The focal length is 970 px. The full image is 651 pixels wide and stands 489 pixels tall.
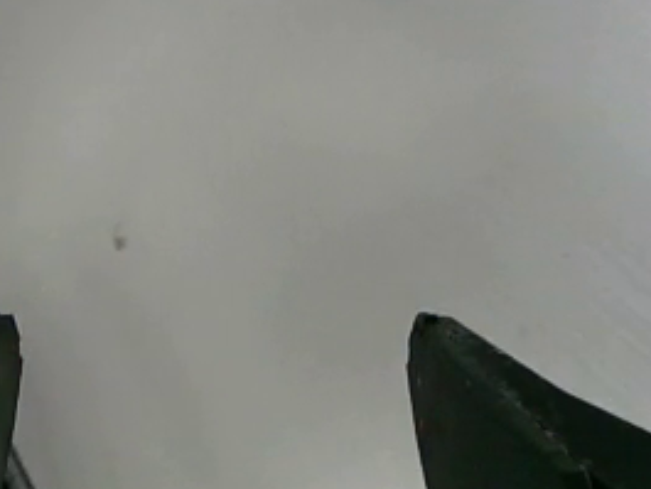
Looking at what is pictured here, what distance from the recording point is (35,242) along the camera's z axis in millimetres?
599

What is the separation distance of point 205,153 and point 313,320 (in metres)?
0.123

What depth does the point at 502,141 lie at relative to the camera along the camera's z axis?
432 millimetres

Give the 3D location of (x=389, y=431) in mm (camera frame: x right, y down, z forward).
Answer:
(27, 81, 432)

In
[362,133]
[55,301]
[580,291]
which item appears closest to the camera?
[580,291]

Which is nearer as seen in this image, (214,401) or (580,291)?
(580,291)

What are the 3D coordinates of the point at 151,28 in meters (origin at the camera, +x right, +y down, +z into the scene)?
(-0.107, -0.133, 0.581)

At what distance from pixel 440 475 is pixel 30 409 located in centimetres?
48.0

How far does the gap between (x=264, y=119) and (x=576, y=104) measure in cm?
16.7

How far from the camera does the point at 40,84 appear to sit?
0.633 metres

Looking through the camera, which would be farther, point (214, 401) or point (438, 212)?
point (214, 401)

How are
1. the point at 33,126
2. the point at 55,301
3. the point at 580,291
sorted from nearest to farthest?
the point at 580,291 → the point at 55,301 → the point at 33,126

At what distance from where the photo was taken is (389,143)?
464 mm

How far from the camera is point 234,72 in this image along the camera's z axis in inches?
20.97

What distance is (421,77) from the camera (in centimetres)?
46.3

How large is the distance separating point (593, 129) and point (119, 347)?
10.93 inches

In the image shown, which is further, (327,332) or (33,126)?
(33,126)

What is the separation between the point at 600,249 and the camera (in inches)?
15.65

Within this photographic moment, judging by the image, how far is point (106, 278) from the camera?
553 mm

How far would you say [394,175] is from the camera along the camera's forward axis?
45.9 cm

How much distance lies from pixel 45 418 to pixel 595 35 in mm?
364

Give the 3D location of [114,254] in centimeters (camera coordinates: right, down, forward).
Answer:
(-12.3, 0.6, 55.6)

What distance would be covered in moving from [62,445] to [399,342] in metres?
0.222
